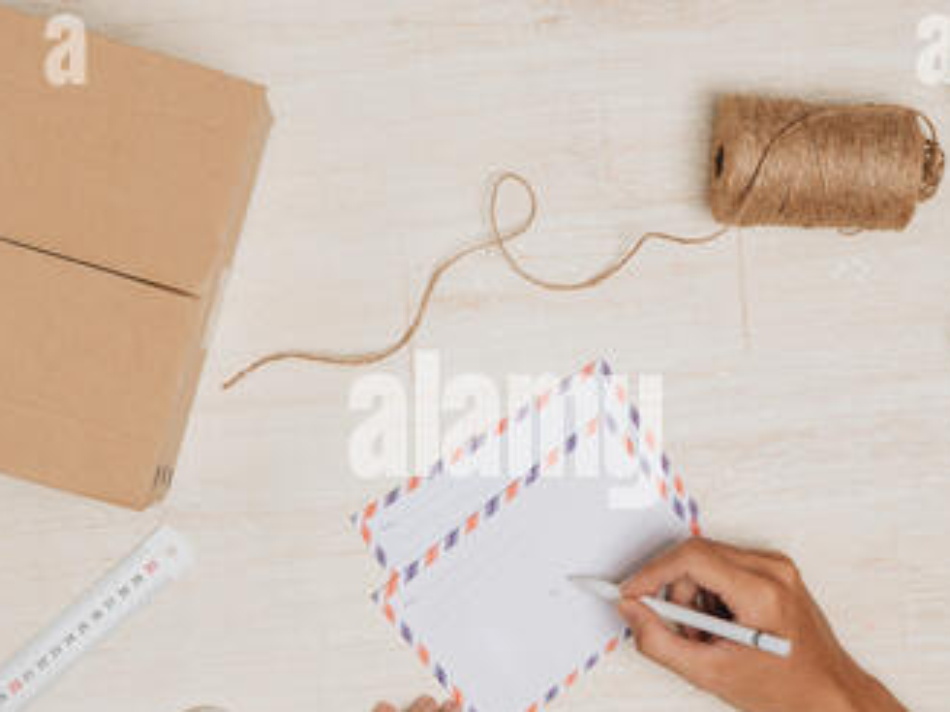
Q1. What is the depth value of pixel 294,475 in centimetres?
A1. 81.3 cm

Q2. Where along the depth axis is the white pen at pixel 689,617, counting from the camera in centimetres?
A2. 78.2 cm

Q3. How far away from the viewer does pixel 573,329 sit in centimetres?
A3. 82.4 cm

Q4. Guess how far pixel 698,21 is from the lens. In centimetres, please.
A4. 82.6 cm

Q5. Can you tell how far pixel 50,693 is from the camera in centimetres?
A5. 80.7 cm

